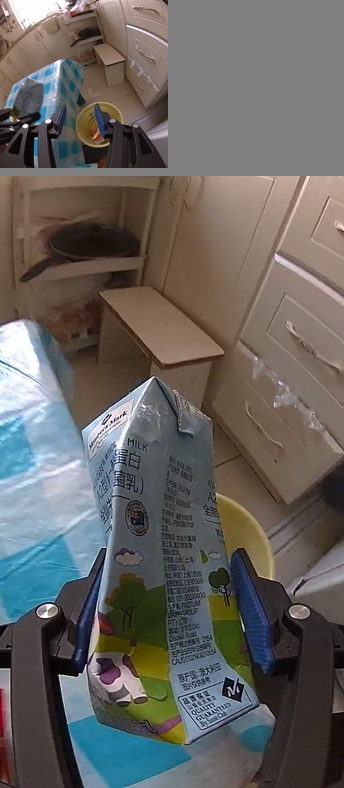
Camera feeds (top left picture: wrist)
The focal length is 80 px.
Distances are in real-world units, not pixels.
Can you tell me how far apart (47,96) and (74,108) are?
8.09 inches

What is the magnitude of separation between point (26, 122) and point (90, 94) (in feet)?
2.101

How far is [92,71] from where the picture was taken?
899 millimetres

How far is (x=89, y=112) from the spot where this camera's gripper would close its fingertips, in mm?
300

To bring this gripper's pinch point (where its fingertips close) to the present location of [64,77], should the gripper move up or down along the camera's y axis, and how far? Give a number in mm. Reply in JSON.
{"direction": "up", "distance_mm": 71}

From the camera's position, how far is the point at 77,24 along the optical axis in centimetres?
76.9

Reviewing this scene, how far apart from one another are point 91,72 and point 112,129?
848mm

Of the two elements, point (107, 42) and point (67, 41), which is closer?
point (107, 42)

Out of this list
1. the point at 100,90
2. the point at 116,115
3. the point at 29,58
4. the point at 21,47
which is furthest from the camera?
the point at 29,58

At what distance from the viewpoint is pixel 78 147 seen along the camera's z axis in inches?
11.00

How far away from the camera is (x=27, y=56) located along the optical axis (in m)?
0.932

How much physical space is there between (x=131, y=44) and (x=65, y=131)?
54.0 cm

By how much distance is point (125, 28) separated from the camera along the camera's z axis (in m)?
0.337

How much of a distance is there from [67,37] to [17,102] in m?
1.007

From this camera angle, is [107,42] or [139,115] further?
[107,42]

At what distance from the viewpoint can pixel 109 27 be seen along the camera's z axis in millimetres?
525

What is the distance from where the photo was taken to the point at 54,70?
14.06 inches

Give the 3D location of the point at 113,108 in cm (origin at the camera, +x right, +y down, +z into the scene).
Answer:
(13.9, 11.3, 33.6)

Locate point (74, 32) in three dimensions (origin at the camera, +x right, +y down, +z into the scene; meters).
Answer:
(-0.104, -0.605, 0.784)

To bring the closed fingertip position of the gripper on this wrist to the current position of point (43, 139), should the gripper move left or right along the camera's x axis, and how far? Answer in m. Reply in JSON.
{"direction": "left", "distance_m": 0.028}

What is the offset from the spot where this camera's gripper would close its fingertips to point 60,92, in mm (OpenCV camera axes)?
(-78, -11, 143)

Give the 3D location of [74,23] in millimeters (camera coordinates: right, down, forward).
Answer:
(-104, -732, 754)

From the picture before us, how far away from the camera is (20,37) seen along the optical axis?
0.695 m

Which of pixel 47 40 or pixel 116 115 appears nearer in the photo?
pixel 116 115

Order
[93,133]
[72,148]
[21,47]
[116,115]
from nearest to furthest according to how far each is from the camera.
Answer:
1. [72,148]
2. [116,115]
3. [93,133]
4. [21,47]

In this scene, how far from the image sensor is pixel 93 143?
1.022 ft

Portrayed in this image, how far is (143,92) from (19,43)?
58.40 inches
